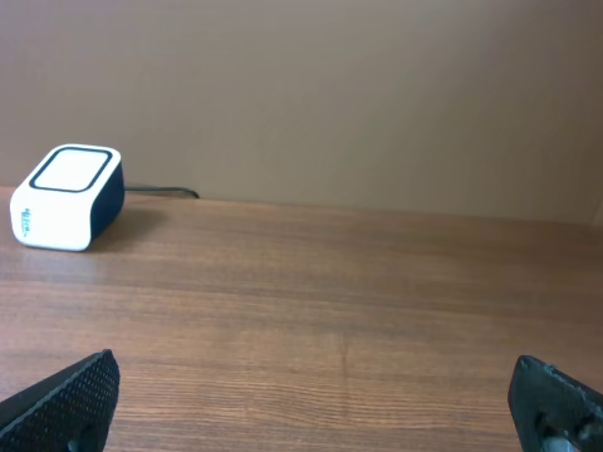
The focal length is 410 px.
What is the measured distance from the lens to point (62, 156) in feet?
1.645

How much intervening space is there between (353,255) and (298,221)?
110 millimetres

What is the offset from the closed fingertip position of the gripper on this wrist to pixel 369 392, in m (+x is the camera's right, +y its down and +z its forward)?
(0.052, 0.098, 0.227)

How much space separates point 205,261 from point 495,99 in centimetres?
45.8

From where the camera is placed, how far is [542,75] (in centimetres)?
55.7

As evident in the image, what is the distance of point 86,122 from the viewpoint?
57.7 cm

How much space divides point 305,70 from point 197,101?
0.507ft

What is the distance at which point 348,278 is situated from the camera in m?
0.468

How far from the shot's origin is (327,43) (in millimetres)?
534

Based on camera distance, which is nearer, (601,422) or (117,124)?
(601,422)

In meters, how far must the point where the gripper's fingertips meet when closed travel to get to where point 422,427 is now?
0.246

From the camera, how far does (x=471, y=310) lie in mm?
431

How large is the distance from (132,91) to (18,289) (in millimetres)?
295

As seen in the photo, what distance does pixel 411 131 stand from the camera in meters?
0.590

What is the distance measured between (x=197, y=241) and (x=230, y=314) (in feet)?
0.491

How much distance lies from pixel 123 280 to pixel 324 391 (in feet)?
0.791

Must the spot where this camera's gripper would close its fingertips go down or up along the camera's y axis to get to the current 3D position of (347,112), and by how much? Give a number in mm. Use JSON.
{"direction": "up", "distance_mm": 196}

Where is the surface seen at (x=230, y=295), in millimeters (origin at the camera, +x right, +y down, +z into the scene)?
(-72, 71, 421)

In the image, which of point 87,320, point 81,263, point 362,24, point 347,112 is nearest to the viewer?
point 87,320

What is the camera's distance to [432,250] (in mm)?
546

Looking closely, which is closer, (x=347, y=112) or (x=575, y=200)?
(x=347, y=112)

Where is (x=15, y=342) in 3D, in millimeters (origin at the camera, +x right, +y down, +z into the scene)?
(-235, 96, 340)

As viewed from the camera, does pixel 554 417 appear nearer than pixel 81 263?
Yes

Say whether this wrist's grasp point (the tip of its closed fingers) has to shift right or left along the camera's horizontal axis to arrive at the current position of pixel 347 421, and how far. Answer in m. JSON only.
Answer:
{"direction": "right", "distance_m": 0.031}

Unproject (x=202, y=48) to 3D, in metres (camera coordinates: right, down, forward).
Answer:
(-0.128, -0.233, 0.534)

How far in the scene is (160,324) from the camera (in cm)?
37.4

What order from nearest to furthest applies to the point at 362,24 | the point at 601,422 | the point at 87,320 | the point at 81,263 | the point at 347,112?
the point at 601,422 → the point at 87,320 → the point at 81,263 → the point at 362,24 → the point at 347,112
